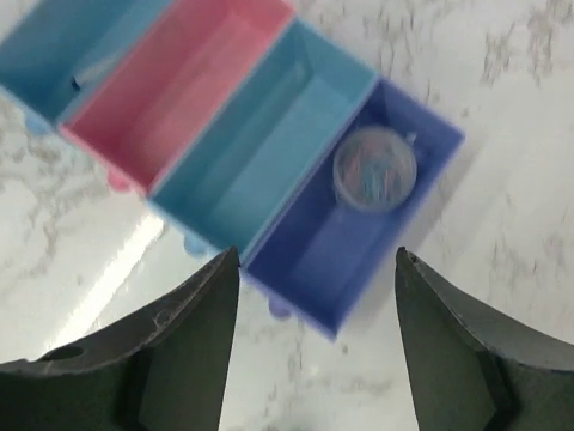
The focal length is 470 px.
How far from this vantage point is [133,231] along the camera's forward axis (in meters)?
0.380

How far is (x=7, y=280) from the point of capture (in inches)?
14.84

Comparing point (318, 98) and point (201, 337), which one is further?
point (318, 98)

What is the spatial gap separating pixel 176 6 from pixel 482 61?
260mm

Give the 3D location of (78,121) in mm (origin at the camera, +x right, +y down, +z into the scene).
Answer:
(-140, -63, 321)

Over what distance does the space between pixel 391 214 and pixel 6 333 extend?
1.006 feet

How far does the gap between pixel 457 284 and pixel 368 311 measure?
0.076 m

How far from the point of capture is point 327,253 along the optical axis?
0.372 m

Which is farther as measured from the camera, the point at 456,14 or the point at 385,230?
the point at 456,14

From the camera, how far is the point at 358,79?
34.2 centimetres

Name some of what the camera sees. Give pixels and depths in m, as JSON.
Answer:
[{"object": "dark blue bin", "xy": [322, 259], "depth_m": 0.371}]

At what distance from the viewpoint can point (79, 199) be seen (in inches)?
15.13

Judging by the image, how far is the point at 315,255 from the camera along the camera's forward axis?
14.63 inches

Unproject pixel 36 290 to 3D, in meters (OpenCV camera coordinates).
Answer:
(-0.192, 0.057, 0.376)

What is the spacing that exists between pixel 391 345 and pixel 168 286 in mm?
181

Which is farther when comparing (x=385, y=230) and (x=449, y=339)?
(x=385, y=230)

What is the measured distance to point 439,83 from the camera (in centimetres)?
39.4

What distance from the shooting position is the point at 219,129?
0.339m
